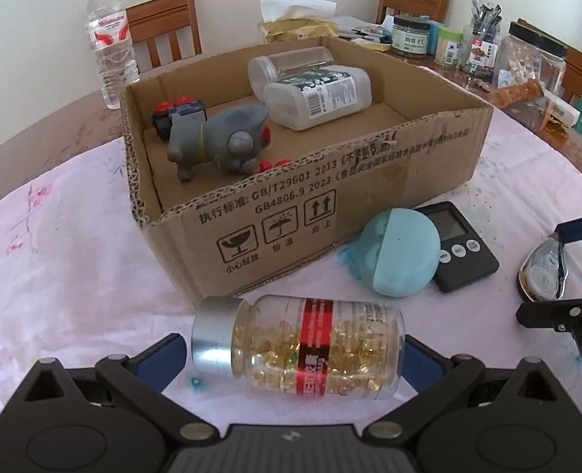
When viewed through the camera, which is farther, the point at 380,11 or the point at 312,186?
the point at 380,11

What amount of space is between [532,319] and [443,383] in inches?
5.16

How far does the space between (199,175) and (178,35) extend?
1075mm

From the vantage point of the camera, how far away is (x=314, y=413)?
14.0 centimetres

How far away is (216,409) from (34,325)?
0.15m

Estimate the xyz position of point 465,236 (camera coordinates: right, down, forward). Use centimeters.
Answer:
(12.2, -0.2, 20.1)

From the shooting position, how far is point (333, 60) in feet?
1.07

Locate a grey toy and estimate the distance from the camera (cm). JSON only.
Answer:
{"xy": [218, 144], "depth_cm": 20.4}

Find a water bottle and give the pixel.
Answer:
[112,45]

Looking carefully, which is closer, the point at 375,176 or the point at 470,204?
the point at 375,176

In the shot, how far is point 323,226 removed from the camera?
0.602ft

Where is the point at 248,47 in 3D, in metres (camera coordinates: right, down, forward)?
(-0.047, -0.214, 0.314)

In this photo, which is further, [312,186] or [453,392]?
[312,186]

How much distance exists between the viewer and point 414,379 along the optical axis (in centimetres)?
10.8

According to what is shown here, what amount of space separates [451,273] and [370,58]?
0.24 m

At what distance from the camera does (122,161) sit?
11.59 inches

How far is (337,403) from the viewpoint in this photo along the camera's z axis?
5.62 inches

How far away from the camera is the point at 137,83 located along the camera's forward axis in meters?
0.28

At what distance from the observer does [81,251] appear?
0.21 metres

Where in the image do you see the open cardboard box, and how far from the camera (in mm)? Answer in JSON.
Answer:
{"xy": [295, 213], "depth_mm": 164}
